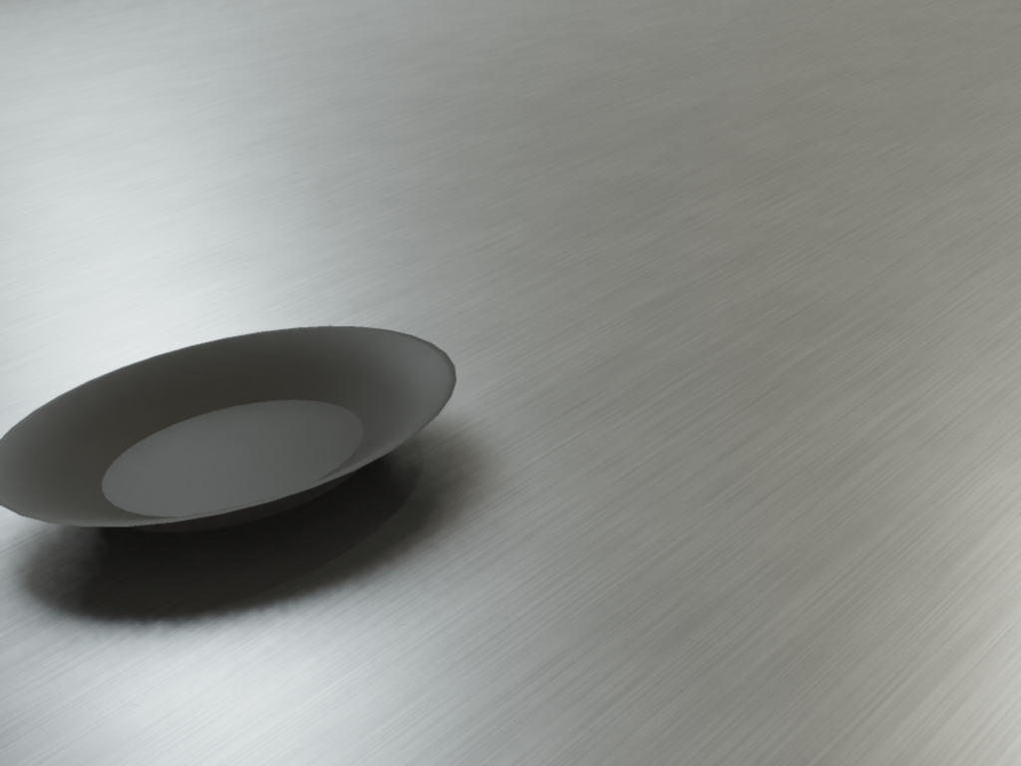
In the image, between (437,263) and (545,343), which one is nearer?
(545,343)

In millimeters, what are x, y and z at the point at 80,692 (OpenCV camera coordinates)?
(-113, 82, 387)

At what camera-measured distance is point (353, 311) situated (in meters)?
0.65

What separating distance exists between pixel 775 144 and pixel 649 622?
1.594ft

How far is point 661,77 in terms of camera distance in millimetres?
1028

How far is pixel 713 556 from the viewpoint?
0.40m

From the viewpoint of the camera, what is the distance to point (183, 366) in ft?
1.85

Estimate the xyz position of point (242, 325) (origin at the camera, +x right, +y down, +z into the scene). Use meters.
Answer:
(-0.119, -0.026, 0.653)

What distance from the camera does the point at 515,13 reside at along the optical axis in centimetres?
142.4

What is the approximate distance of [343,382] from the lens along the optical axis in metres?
0.55

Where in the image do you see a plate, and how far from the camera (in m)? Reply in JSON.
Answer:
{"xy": [222, 429], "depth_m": 0.532}

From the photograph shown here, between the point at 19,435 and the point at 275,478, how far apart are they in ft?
0.33

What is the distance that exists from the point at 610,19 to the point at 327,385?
2.741 ft

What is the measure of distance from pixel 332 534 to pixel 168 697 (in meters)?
0.09

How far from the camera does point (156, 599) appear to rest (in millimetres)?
428

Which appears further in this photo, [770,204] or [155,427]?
[770,204]

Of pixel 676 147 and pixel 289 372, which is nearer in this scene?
pixel 289 372

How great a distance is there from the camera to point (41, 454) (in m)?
0.51
